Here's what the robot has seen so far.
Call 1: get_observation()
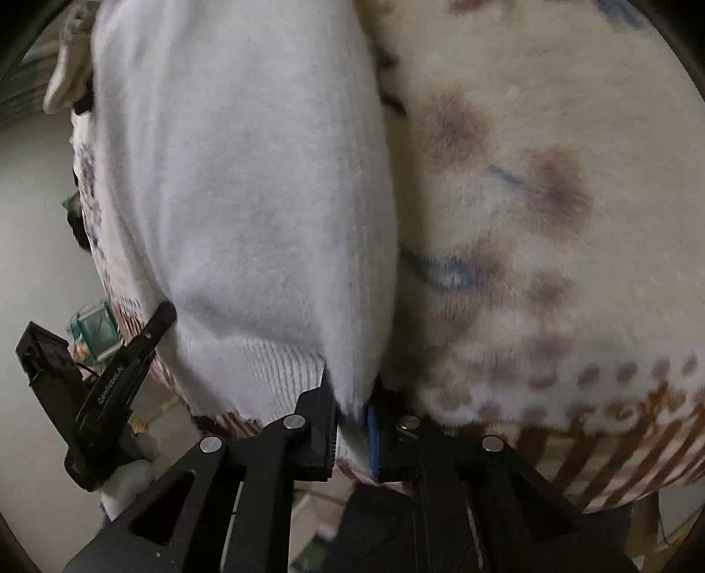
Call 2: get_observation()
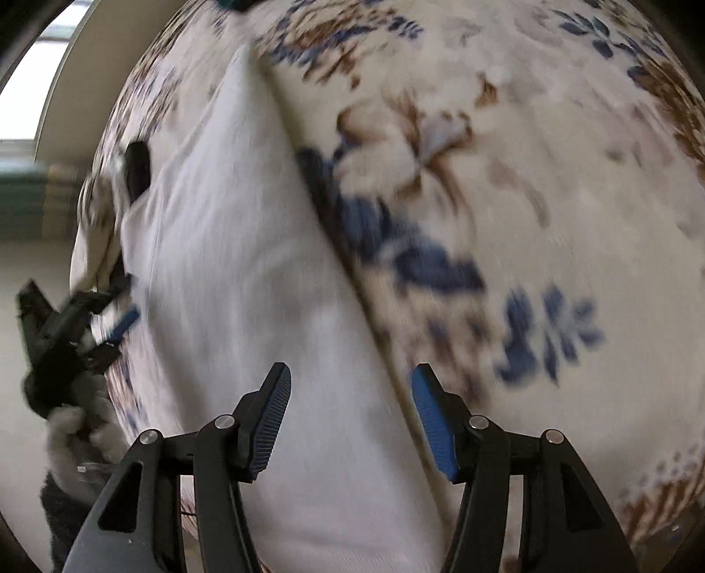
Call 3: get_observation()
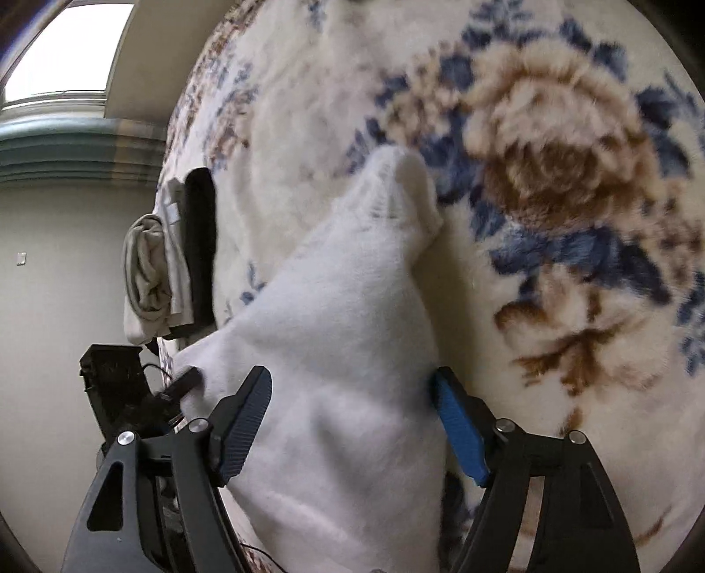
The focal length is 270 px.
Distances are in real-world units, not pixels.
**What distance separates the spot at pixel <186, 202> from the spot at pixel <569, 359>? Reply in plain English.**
They're about 42.6 centimeters apart.

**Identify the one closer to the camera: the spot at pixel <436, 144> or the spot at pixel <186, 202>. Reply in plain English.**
The spot at pixel <436, 144> is closer.

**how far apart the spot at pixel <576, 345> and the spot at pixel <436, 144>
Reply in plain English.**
Around 12.3 centimeters.

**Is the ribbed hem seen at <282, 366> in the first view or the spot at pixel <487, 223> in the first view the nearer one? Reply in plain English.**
The spot at pixel <487, 223> in the first view is nearer.

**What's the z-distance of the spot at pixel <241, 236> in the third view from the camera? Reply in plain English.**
It's roughly 26.8 centimeters from the lens.

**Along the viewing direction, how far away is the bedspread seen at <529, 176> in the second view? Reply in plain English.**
Around 13.8 centimeters.

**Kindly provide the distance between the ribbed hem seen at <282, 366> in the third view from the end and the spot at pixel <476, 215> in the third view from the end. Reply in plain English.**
Looks like 12.2 centimeters.

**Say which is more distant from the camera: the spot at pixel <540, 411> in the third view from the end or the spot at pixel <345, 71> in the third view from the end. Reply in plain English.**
The spot at pixel <540, 411> in the third view from the end lies farther out.

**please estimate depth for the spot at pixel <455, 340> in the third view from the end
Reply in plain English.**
Approximately 10.5 centimeters.

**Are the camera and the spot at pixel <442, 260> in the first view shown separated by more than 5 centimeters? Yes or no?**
yes

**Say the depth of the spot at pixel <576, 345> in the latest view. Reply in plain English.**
Estimated at 8.6 centimeters.

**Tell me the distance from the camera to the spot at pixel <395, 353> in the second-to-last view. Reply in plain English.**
Close to 19.0 centimeters.

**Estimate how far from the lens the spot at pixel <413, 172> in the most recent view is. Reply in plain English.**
Approximately 12.4 centimeters.

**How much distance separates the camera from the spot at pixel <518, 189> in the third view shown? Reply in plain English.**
Its depth is about 10.1 centimeters.

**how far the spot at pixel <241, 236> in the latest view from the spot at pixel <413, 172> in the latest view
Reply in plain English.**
Estimated: 20.6 centimeters.

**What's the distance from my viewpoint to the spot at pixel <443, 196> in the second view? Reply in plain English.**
The depth is 16.8 centimeters.

